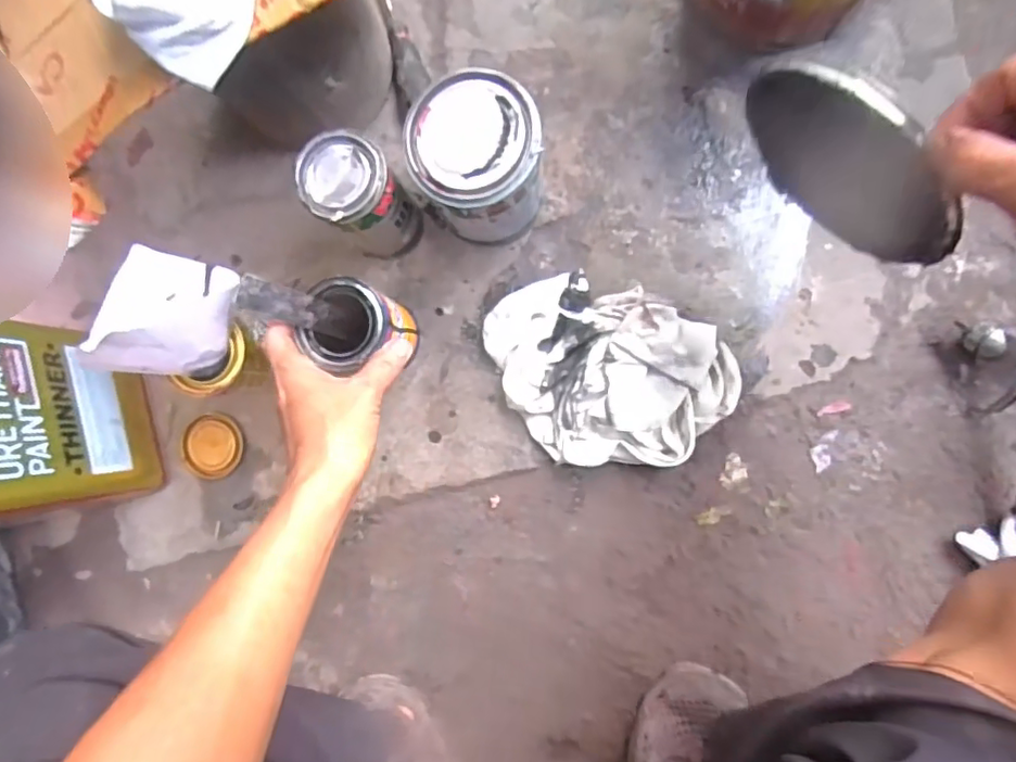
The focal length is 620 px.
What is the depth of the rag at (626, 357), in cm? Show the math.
Endpoints: (492, 360), (737, 360)
Actual span ≈ 22.4 cm
Span in pixels = 737 - 492 = 245 px
Distance = focal length × actual span / span in pixels = 620 × 22.4 / 245 = 56.7 cm
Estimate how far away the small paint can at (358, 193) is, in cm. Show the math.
Endpoints: (315, 136), (397, 257)
Actual span ≈ 12.9 cm
Span in pixels = √((397 - 315)² + (257 - 136)²) = 146 px
Distance = focal length × actual span / span in pixels = 620 × 12.9 / 146 = 54.8 cm
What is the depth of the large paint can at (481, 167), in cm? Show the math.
Endpoints: (474, 67), (472, 242)
Actual span ≈ 15.0 cm
Span in pixels = √((474 - 472)² + (242 - 67)²) = 175 px
Distance = focal length × actual span / span in pixels = 620 × 15.0 / 175 = 53.1 cm
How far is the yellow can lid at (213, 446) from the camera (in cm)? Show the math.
Endpoints: (213, 413), (213, 480)
Actual span ≈ 6.7 cm
Span in pixels = 480 - 413 = 67 px
Distance = focal length × actual span / span in pixels = 620 × 6.7 / 67 = 62.0 cm
